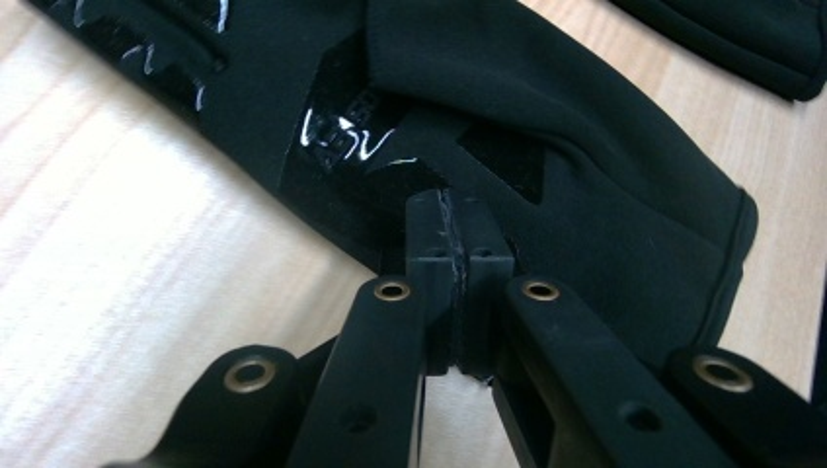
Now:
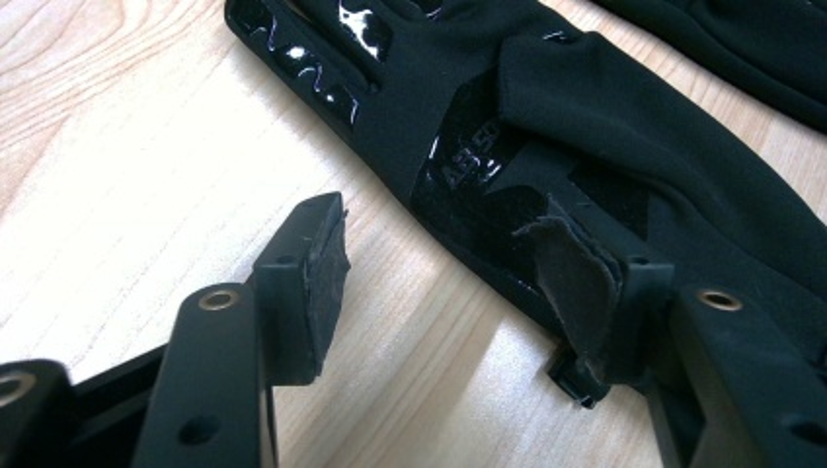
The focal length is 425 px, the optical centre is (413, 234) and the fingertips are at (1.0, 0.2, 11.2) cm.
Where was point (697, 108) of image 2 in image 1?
[589, 49]
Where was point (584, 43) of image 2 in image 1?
out of view
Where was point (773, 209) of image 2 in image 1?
[665, 154]
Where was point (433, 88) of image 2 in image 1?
[293, 58]
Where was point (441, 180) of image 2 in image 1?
[314, 163]
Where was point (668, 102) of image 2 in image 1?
[558, 45]
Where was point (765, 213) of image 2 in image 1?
[658, 159]
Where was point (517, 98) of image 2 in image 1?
[390, 61]
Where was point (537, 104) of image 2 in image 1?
[413, 65]
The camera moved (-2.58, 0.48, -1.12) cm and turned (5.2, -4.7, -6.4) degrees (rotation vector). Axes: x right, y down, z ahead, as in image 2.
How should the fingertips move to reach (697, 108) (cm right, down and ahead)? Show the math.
In image 1: (589, 49)
Lens distortion: small
Without the rotation = (589, 49) rotated by (-5.2, 4.7, 6.4) degrees = (643, 109)
Shift in x = 643 − 697 = -54 px
Pixels from centre = 643 − 413 = 230 px
Depth = (focal length × move right − pixels from centre × move ahead) ÷ shift = (425 × (-2.58) − 230 × (-1.12)) ÷ (-54) = (-1096.5 − (-257.6)) ÷ (-54) = -838.9 ÷ (-54) = 15.5 cm
Right of the camera = (x − centre x) × depth ÷ focal length = (697 − 413) × 15.5 ÷ 425 = 10.4 cm
Down from the camera = (y − centre y) × depth ÷ focal length = (108 − 234) × 15.5 ÷ 425 = -4.6 cm
Offset = (right, down, depth) − fingertips = (10.4, -4.6, 15.5) − (1.0, 0.2, 11.2) = (9.4, -4.8, 4.3) cm
If I closed now, would that point be between the fingertips? no
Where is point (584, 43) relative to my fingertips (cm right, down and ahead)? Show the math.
In image 1: out of view, so can't triangulate
Depth by eye ≈ 14.4 cm
Right of the camera = (x − centre x) × depth ÷ focal length = (584 − 413) × 14.4 ÷ 425 = 5.8 cm
Down from the camera = (y − centre y) × depth ÷ focal length = (43 − 234) × 14.4 ÷ 425 = -6.5 cm
Offset = (right, down, depth) − fingertips = (5.8, -6.5, 14.4) − (1.0, 0.2, 11.2) = (4.8, -6.7, 3.2) cm
If I closed now, would that point be between the fingertips? no
